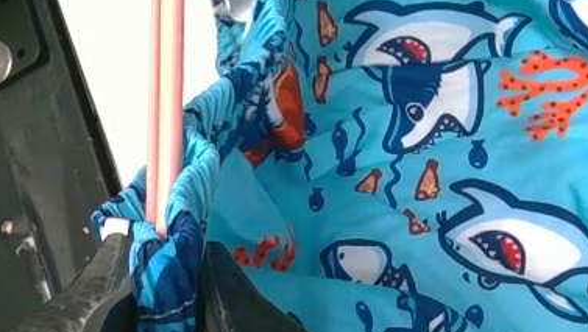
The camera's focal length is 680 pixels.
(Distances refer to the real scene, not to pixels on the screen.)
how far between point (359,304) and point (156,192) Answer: 182 millimetres
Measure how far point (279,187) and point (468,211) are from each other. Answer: 81 millimetres
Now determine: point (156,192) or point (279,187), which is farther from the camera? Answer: Point (279,187)
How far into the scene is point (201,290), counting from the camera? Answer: 110 millimetres
